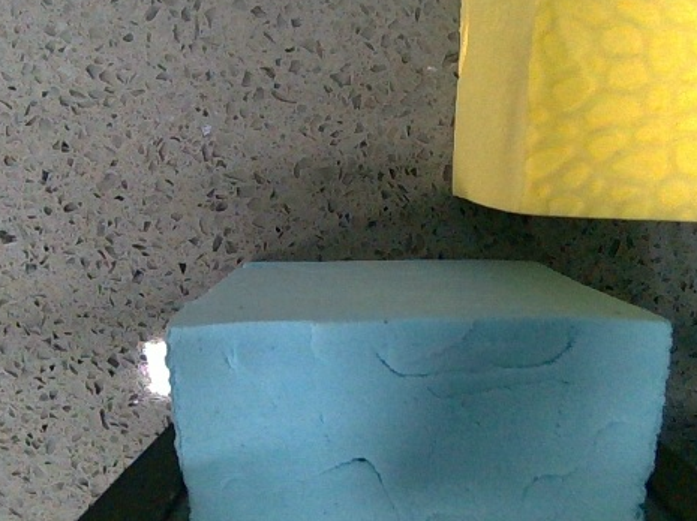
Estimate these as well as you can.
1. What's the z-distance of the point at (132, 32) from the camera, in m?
0.117
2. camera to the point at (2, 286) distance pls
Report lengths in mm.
126
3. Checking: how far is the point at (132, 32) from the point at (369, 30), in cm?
4.7
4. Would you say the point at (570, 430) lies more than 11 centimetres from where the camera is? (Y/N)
N
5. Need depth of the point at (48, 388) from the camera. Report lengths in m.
0.129
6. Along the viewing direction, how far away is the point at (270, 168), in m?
0.119
